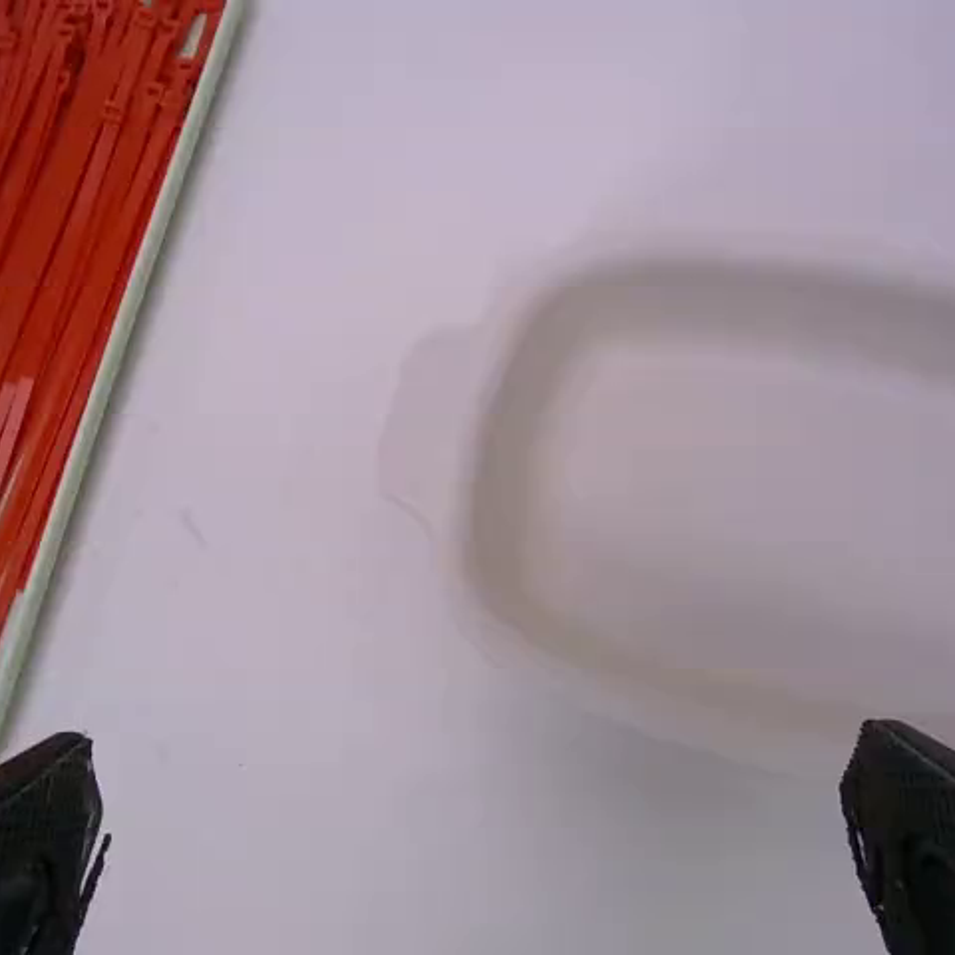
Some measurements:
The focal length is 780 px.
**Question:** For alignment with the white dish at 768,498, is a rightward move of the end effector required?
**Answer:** yes

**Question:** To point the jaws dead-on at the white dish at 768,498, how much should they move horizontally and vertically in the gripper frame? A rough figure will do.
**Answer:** 10 cm right / 4 cm down

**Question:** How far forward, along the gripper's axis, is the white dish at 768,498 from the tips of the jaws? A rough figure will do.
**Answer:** 16 cm

